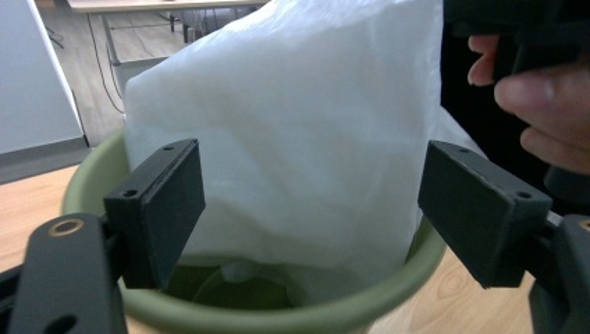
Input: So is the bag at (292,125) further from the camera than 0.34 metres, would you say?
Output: no
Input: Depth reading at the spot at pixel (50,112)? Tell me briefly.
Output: Depth: 1.50 metres.
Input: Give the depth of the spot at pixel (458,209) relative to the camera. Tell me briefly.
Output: Its depth is about 0.09 metres.
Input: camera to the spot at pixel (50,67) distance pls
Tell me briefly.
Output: Somewhere near 1.42 metres.
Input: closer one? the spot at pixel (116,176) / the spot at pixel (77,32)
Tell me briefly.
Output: The spot at pixel (116,176) is the nearer one.
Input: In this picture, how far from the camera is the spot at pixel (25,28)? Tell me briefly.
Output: The depth is 1.31 metres.
